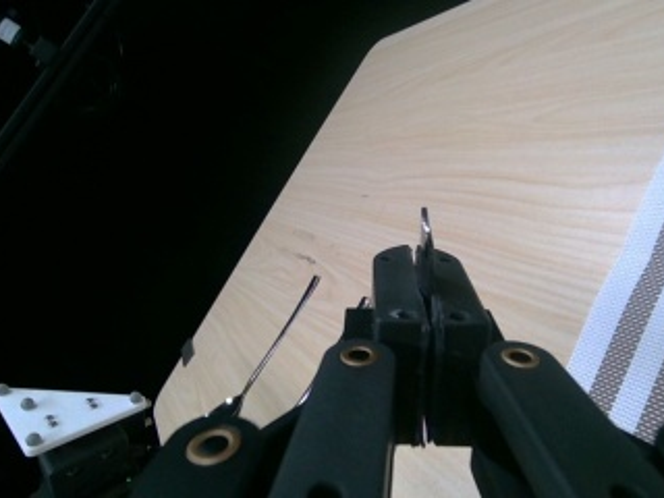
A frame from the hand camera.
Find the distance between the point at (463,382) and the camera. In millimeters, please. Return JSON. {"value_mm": 77}
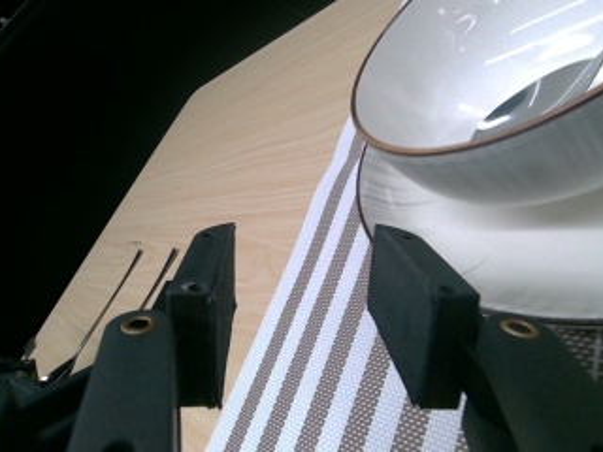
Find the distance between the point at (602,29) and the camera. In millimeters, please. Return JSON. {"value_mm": 156}
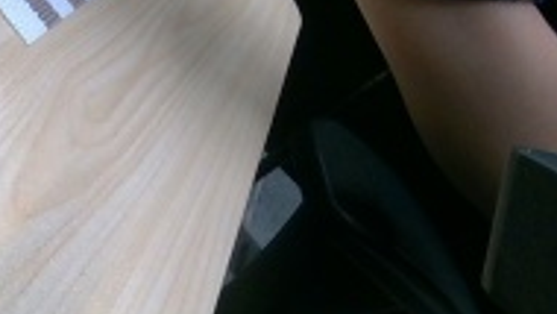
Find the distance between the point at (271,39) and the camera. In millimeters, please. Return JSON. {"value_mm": 387}
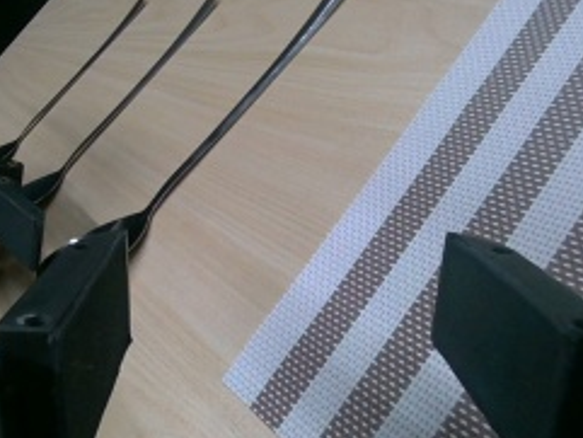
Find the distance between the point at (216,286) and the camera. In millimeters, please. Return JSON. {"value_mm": 180}
